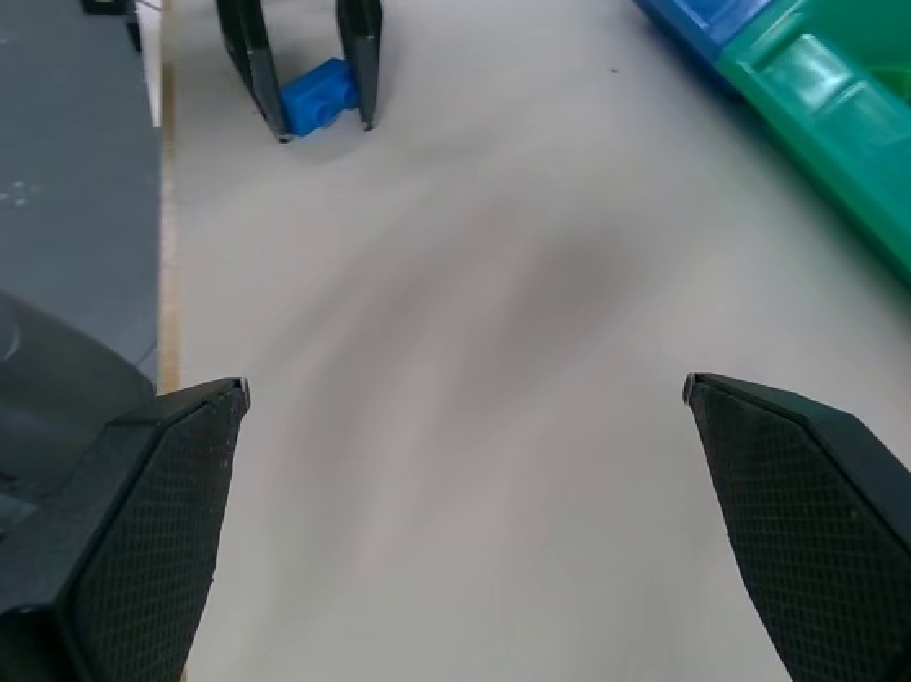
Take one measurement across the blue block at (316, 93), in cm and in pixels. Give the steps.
True span ≈ 1.9 cm
Opposite edges: (305, 73), (332, 121)
Apparent span = √((332 − 305)² + (121 − 73)²) = 55 px
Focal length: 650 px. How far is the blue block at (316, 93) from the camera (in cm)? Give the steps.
Depth = focal length × true span / apparent span = 650 × 1.9 / 55 = 22.5 cm
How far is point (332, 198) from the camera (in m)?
0.224
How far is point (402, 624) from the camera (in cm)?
14.2
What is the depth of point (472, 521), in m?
0.156
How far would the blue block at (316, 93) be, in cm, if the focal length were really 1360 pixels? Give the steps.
Depth = focal length × true span / apparent span = 1360 × 1.9 / 55 = 47.0 cm
